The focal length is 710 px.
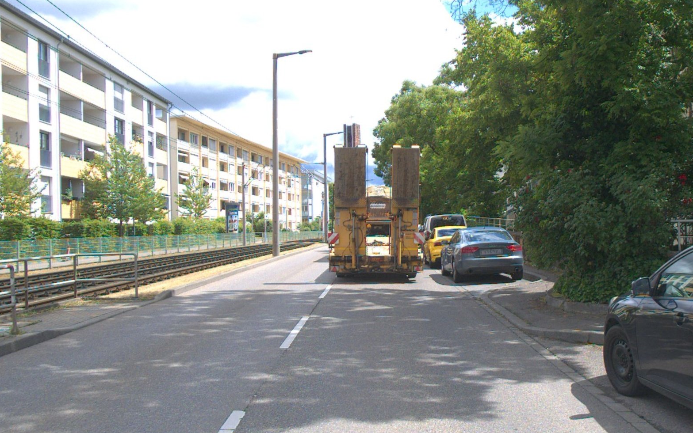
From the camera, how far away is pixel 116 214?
51.0 m

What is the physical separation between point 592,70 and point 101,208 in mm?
45724

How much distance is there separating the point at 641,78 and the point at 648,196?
1632 millimetres

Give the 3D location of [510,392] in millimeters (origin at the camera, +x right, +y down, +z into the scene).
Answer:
(1522, 1559, 6553)

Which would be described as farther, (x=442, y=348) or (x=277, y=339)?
(x=277, y=339)

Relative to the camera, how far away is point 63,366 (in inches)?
307

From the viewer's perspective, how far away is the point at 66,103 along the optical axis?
52.5m

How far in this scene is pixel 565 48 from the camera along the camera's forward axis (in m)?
12.6

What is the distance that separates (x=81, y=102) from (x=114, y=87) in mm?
6006

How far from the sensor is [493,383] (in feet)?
22.6

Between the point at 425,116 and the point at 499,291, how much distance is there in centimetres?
2738

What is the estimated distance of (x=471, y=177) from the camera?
38742 mm

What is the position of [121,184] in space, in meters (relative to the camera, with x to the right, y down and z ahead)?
(-15.43, -2.09, 49.94)

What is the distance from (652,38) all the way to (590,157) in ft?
7.13

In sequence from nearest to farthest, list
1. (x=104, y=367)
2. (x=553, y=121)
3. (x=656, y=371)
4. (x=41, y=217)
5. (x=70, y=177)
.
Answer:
1. (x=656, y=371)
2. (x=104, y=367)
3. (x=553, y=121)
4. (x=41, y=217)
5. (x=70, y=177)

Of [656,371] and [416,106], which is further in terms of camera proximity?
[416,106]

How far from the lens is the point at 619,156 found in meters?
11.0

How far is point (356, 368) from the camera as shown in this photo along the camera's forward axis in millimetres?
7644

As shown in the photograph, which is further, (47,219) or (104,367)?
(47,219)

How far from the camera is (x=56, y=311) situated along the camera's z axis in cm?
1284

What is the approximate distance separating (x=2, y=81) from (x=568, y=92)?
37662 millimetres

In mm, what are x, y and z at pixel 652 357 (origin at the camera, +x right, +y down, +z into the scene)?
(2542, 1118, 5808)

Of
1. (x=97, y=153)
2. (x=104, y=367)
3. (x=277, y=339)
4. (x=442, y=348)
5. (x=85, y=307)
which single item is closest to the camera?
(x=104, y=367)
